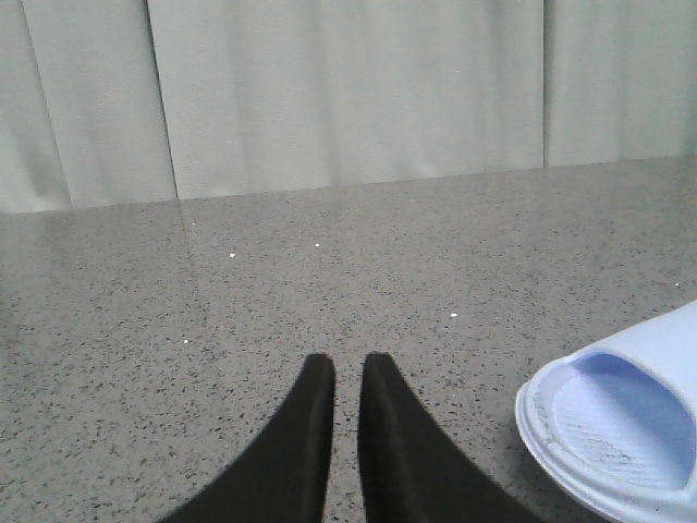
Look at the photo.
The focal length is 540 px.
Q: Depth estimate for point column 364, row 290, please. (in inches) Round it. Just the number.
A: 15
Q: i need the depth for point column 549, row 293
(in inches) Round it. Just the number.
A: 14
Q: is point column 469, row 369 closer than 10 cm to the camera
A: no
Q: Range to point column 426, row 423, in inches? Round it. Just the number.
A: 3
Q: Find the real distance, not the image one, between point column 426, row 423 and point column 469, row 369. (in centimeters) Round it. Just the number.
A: 20
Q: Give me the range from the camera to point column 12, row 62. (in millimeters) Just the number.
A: 553
